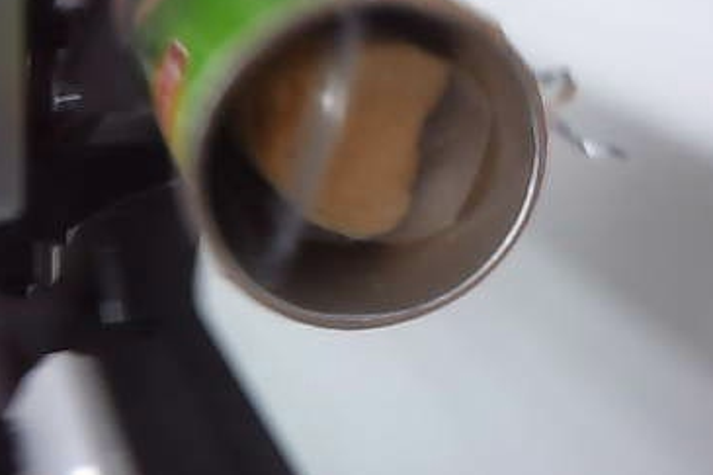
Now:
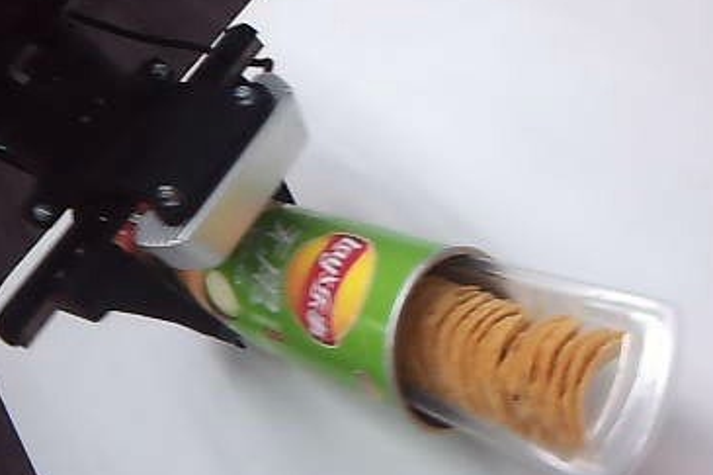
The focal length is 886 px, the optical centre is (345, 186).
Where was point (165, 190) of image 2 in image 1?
moved
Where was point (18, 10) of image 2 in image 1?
moved
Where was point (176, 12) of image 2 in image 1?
out of view
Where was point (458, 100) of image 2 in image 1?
out of view
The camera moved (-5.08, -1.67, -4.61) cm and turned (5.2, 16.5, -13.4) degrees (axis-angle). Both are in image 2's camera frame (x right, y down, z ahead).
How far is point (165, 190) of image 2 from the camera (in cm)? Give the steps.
Match in image 1: it moved, so can't triangulate
Depth by eye ≈ 29.7 cm
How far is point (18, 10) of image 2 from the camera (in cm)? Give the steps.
Match in image 1: it moved, so can't triangulate
Depth by eye ≈ 30.1 cm
